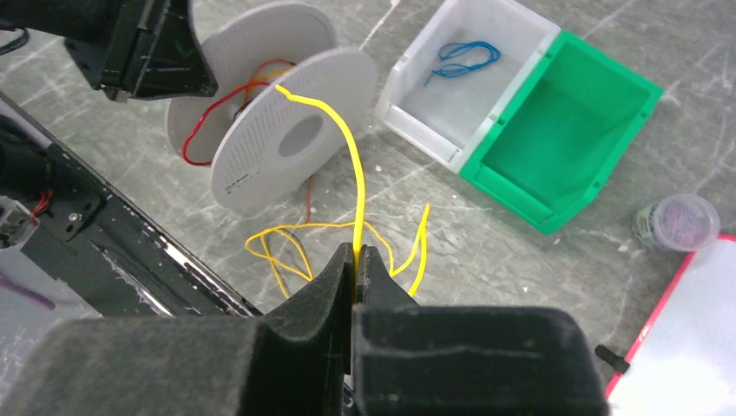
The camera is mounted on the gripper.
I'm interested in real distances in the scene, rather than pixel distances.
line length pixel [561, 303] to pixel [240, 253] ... 0.383 m
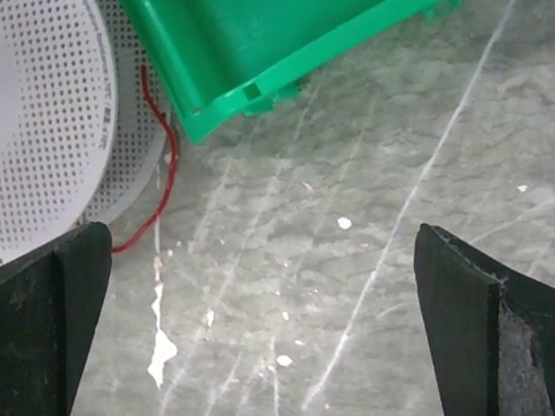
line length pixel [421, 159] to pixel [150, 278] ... 0.184 m
